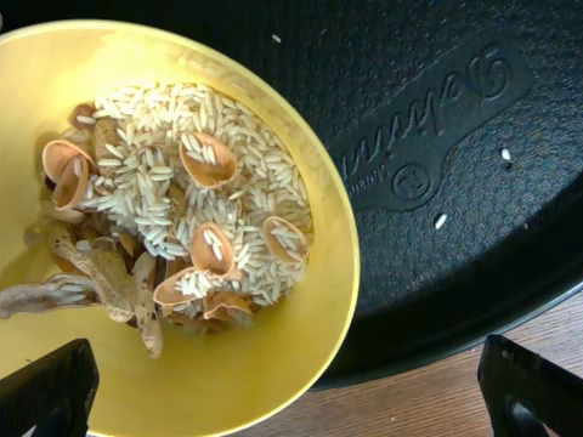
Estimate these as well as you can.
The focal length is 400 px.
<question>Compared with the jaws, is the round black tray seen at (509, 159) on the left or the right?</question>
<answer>right</answer>
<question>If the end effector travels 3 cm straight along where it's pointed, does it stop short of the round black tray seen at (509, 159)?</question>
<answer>Yes.</answer>
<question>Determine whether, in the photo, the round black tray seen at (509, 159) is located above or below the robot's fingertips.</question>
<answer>Above.</answer>
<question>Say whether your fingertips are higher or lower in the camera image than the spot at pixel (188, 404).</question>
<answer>Higher.</answer>
